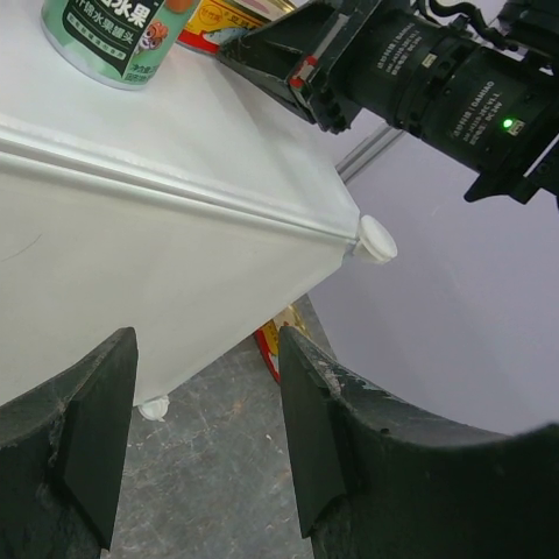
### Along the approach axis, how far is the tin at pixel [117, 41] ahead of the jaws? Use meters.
0.147 m

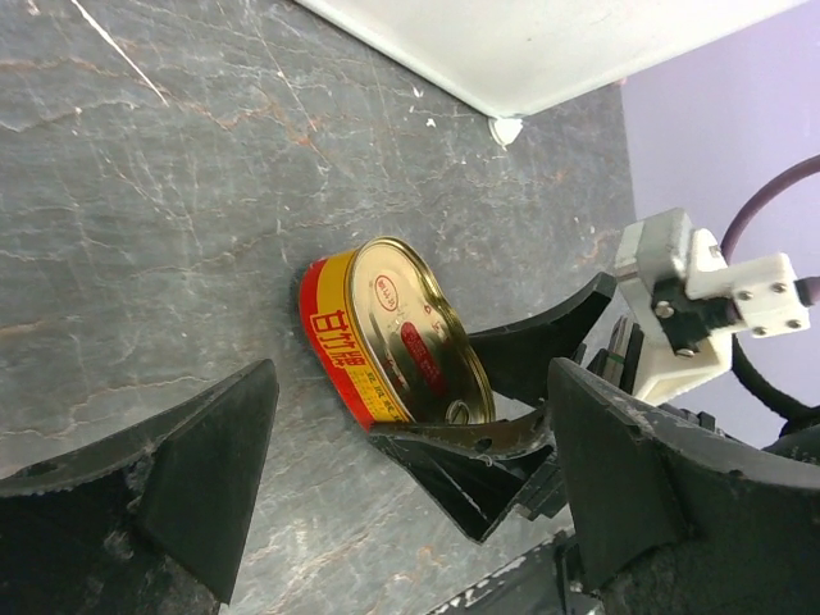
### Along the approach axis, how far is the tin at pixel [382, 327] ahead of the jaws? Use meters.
0.072 m

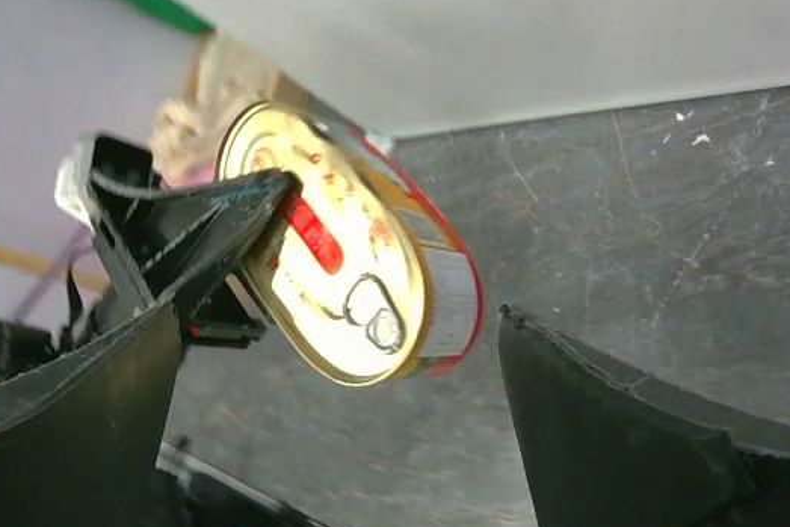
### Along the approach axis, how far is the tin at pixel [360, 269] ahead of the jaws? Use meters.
0.055 m

